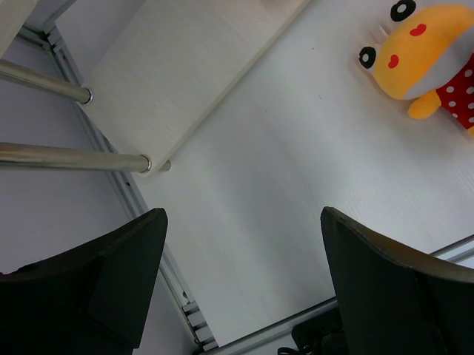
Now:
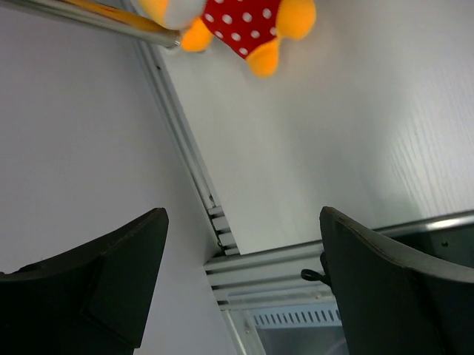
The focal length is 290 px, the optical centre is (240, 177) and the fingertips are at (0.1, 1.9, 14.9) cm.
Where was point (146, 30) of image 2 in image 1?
[125, 163]
